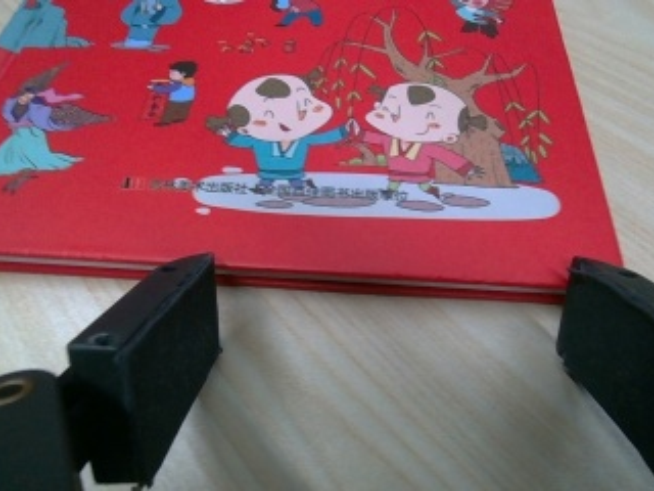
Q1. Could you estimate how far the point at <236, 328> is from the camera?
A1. 10.3 centimetres.

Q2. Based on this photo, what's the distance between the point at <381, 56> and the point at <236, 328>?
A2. 9.1 centimetres.

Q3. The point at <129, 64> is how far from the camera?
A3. 13.5 centimetres.

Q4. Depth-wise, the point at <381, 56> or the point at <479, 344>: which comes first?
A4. The point at <479, 344>.

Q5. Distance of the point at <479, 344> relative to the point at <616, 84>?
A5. 10.6 centimetres.

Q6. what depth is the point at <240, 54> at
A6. 13.7 centimetres.

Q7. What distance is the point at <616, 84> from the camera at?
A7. 14.2 centimetres.

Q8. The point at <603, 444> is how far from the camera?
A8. 9.1 centimetres.

